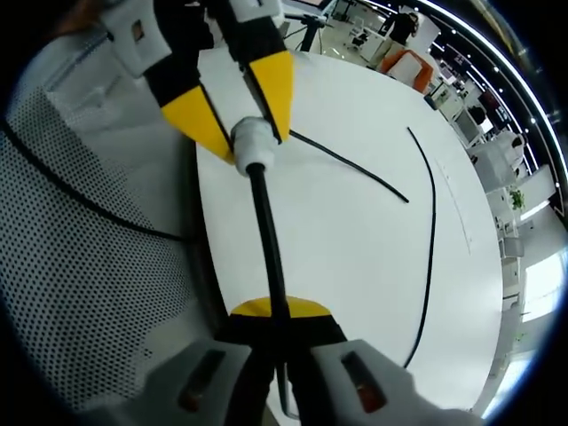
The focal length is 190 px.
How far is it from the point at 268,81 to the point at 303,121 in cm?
22.9

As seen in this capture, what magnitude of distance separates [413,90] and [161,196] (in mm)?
1092

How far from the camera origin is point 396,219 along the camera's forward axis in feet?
0.842

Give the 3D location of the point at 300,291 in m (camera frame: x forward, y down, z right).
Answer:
(0.187, 0.080, 0.017)

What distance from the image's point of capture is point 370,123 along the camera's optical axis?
332 mm

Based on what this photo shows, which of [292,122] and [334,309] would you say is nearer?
[334,309]

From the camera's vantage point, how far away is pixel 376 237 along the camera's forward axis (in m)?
0.235

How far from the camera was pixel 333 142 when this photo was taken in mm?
276

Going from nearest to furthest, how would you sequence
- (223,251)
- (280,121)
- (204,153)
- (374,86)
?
(280,121) < (223,251) < (204,153) < (374,86)

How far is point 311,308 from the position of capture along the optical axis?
0.302 feet

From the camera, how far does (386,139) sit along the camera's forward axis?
32.7 cm

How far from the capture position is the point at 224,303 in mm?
166

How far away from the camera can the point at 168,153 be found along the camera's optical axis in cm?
19.9

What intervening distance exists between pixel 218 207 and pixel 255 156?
132 mm

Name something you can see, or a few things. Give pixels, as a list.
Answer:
- thin black cable (265,226)

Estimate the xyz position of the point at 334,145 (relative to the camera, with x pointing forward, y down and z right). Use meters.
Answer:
(0.273, -0.109, 0.078)

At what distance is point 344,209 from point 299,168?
0.080 meters

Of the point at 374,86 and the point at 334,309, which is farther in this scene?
the point at 374,86
